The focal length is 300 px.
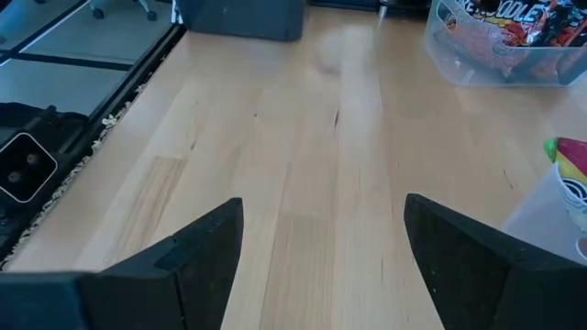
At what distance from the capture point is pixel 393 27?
47.1 centimetres

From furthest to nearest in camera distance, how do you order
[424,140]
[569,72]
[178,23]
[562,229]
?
[178,23], [569,72], [424,140], [562,229]

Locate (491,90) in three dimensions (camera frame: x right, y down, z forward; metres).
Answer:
(0.252, -0.093, 0.373)

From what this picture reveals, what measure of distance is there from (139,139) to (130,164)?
3.3cm

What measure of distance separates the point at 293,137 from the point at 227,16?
230 mm

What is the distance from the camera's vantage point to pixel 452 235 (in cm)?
7.7

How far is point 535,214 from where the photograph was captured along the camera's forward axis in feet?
0.729

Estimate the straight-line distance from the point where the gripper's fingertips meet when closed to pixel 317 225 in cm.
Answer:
13.7

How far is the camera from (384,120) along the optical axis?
1.078ft

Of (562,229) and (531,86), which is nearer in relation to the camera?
(562,229)

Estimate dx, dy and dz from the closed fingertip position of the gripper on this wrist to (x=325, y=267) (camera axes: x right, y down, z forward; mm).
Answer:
(14, 58, 111)

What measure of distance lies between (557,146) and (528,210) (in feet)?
0.189

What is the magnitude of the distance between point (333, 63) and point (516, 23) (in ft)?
0.702

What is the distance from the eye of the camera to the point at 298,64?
395mm

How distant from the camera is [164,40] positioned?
0.421 m

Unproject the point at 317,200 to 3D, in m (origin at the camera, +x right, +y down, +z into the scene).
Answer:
(0.023, 0.031, 0.259)

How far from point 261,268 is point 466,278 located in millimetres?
166

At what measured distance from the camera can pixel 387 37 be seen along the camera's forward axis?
45.1 cm

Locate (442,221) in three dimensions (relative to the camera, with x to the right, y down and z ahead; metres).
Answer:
(0.042, 0.016, 0.082)

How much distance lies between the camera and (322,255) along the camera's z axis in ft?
0.744

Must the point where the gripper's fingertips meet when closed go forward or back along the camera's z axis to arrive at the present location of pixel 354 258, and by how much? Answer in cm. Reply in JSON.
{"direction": "forward", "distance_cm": 11.6}

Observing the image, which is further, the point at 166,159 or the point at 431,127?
the point at 431,127

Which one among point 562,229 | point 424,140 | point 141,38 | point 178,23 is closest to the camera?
point 562,229

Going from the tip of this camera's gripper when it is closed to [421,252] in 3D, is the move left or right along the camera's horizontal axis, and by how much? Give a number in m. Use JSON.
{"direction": "right", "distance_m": 0.030}

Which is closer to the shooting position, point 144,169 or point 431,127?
point 144,169

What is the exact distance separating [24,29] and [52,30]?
156mm

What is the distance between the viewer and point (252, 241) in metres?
0.232
